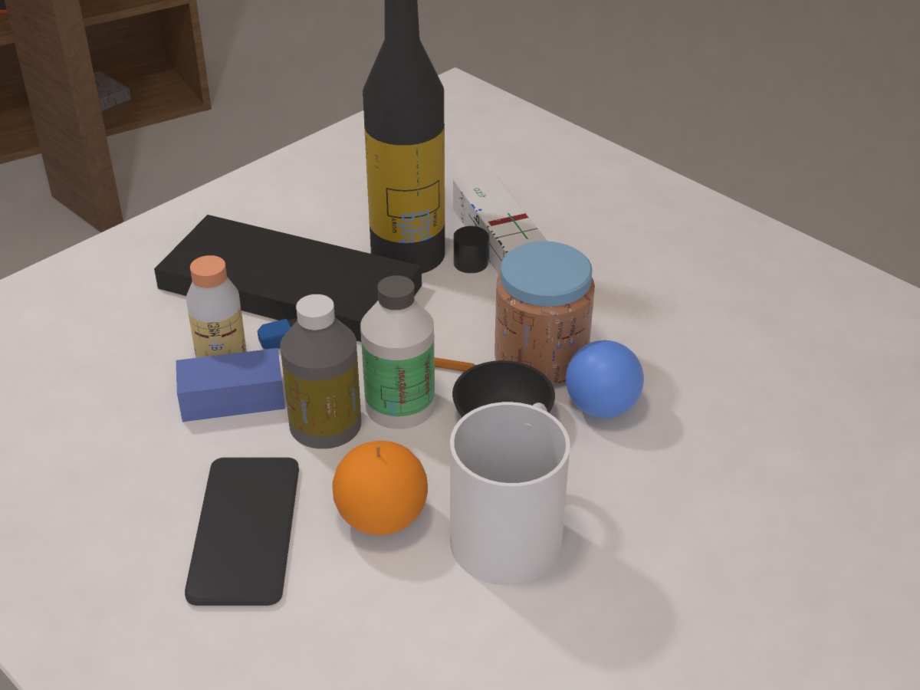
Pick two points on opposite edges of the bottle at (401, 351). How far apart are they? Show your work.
Actual size ≈ 6.0 cm
Edges: (362, 353), (434, 351)
Apparent size = √((434 - 362)² + (353 - 351)²) = 72 px
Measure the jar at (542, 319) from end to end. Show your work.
Actual size ≈ 11.4 cm
Edges: (538, 369), (549, 241)
Apparent size = √((549 - 538)² + (369 - 241)²) = 128 px
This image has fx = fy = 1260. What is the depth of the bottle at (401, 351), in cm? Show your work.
Depth = focal length · actual size / apparent size = 1260 · 6.0 / 72 = 105.0 cm
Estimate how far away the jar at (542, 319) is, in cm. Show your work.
Depth = focal length · actual size / apparent size = 1260 · 11.4 / 128 = 112.2 cm
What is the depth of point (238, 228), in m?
1.278
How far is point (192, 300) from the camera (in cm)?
109.4
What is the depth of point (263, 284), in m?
1.205
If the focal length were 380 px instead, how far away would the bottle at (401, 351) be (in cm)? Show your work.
Depth = focal length · actual size / apparent size = 380 · 6.0 / 72 = 31.7 cm
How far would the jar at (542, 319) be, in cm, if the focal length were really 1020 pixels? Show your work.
Depth = focal length · actual size / apparent size = 1020 · 11.4 / 128 = 90.8 cm
